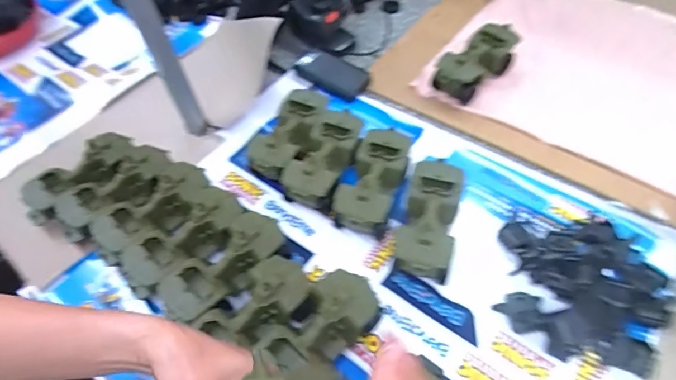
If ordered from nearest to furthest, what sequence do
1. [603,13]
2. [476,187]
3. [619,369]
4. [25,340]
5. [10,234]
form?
1. [25,340]
2. [619,369]
3. [476,187]
4. [10,234]
5. [603,13]

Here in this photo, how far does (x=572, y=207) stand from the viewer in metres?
0.66

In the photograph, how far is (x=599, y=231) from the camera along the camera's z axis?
0.61 meters

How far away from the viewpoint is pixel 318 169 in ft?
2.11

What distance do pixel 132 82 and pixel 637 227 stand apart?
960 mm

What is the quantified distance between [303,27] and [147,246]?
0.56m

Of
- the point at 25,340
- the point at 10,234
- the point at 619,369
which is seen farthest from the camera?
the point at 10,234

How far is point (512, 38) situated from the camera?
31.42 inches

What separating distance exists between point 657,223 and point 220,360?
2.069ft

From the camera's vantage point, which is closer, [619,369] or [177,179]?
[619,369]

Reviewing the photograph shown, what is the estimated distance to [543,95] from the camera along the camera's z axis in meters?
0.81

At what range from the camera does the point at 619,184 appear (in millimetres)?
674

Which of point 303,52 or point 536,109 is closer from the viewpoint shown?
point 536,109

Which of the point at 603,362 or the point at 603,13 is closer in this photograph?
the point at 603,362

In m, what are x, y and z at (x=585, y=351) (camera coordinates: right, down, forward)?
(0.307, 0.200, 0.537)

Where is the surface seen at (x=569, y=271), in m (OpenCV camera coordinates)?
(0.300, 0.106, 0.561)

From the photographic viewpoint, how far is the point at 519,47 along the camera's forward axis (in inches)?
32.39

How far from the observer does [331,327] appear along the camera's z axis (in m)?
0.53

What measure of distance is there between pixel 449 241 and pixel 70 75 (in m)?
0.85

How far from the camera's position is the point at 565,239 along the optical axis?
60.1cm

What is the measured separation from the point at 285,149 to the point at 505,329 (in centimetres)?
40.3

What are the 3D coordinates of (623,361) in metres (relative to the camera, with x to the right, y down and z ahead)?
(0.344, 0.206, 0.520)

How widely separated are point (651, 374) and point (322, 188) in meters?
0.47
